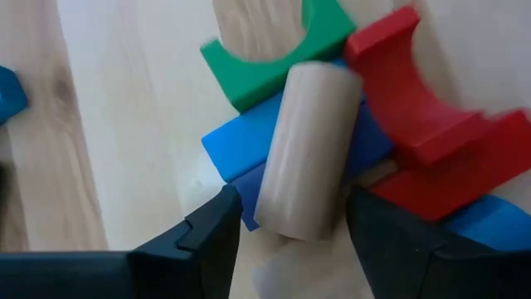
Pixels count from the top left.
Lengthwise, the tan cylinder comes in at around 61 millimeters.
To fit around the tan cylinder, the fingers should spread 28 millimeters.
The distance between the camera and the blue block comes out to 121 millimeters.
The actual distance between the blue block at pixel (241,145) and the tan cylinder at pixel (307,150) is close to 38 millimeters.
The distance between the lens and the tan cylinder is 93 millimeters.
